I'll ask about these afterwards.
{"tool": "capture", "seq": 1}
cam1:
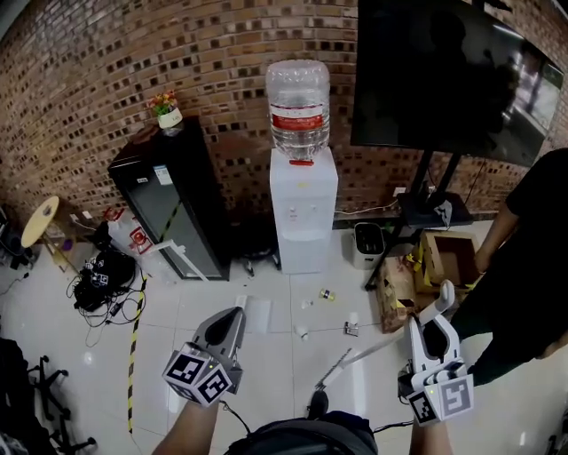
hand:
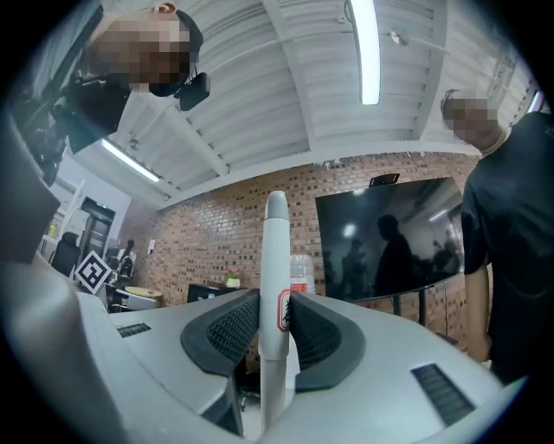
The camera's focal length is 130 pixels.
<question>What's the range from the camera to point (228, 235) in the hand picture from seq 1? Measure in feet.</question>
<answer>5.3</answer>
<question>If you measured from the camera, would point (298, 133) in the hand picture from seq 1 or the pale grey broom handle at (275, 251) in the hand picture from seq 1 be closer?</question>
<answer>pale grey broom handle at (275, 251) in the hand picture from seq 1</answer>
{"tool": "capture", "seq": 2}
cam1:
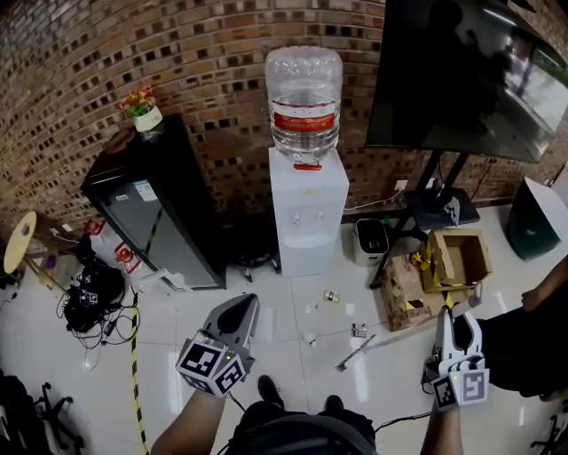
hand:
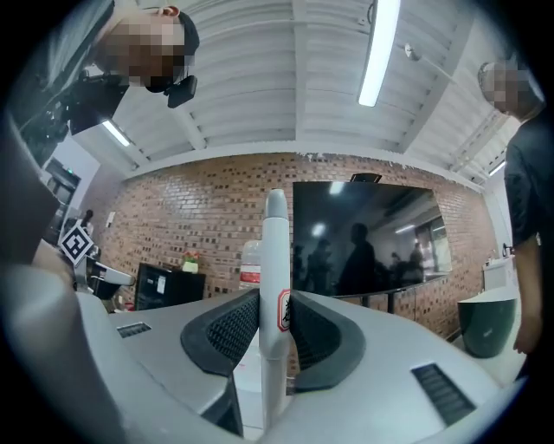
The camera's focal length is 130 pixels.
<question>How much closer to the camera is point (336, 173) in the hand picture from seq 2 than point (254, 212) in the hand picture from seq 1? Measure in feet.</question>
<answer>0.8</answer>
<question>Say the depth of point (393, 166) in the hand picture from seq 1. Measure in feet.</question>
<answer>4.0</answer>
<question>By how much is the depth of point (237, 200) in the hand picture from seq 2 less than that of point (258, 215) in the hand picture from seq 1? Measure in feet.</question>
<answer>0.8</answer>
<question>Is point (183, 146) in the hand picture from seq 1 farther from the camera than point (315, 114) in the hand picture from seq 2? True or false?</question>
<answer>True</answer>
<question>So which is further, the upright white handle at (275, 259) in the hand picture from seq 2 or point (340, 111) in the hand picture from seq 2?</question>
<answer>point (340, 111) in the hand picture from seq 2</answer>
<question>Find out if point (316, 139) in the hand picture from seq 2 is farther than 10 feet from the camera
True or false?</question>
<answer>False</answer>
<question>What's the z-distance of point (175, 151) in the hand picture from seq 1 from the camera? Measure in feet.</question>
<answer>5.9</answer>
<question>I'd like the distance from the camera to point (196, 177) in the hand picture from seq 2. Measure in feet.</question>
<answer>5.0</answer>
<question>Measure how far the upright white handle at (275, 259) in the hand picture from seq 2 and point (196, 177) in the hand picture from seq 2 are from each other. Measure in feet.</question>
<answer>6.2</answer>
